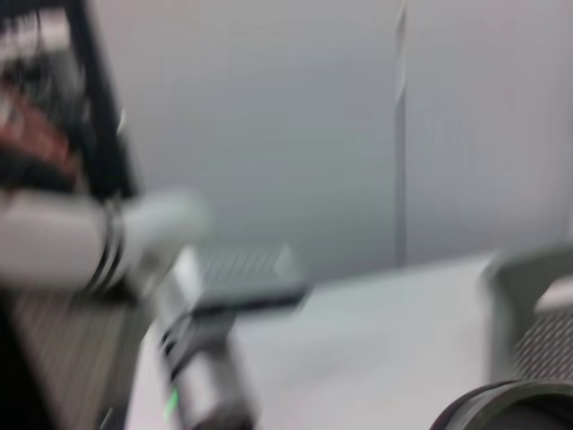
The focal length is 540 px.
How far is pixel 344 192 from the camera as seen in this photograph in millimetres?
845

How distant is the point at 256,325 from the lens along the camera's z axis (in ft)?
2.433

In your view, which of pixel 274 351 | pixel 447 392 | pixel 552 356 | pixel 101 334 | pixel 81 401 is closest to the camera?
pixel 552 356

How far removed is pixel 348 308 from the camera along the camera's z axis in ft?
2.440

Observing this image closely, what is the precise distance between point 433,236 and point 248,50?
41.1 centimetres

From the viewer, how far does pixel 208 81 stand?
0.762m

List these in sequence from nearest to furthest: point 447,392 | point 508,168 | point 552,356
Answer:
point 552,356 → point 447,392 → point 508,168

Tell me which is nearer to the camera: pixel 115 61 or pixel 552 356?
pixel 552 356

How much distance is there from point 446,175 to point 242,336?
1.270 ft

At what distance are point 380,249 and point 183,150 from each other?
35.2 centimetres

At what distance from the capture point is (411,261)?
90.4cm

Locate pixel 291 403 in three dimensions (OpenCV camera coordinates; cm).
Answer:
(-0.1, 21.1, 62.0)

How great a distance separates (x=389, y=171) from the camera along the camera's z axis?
826 mm

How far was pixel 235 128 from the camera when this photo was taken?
798 millimetres

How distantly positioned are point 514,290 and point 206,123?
0.497 metres

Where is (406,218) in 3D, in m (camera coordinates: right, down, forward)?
(0.183, 0.000, 0.865)

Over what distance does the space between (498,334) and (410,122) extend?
0.447 m

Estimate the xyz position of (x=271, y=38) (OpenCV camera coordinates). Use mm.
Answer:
(-27, -240, 728)

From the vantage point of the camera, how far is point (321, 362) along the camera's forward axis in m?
0.666

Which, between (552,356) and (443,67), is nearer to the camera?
(552,356)

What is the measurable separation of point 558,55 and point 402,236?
0.340 m

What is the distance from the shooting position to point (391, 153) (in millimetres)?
811

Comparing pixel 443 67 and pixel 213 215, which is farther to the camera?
pixel 213 215
